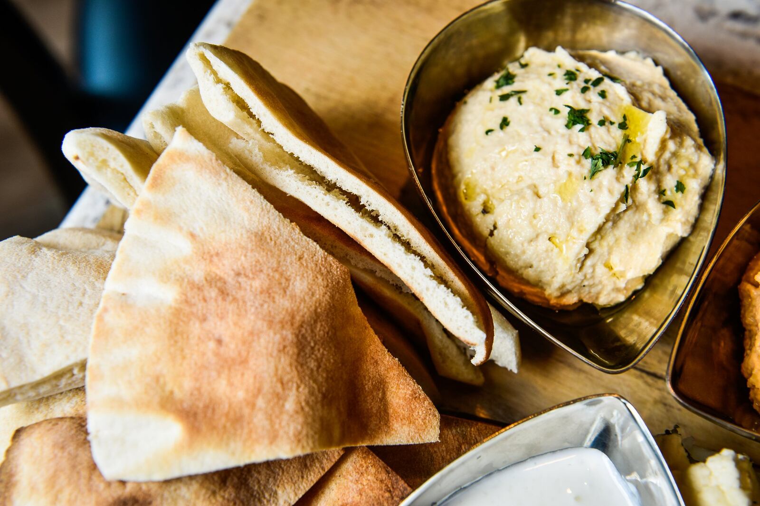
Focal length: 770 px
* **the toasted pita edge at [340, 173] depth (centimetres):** 19.2
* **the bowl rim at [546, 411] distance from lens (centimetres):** 18.6
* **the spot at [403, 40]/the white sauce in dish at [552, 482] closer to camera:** white sauce in dish at [552, 482]
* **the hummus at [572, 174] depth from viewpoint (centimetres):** 20.1
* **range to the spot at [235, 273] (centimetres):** 17.3
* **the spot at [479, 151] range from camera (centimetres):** 21.6
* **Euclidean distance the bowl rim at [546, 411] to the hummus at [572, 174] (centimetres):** 6.1
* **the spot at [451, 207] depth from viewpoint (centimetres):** 22.4
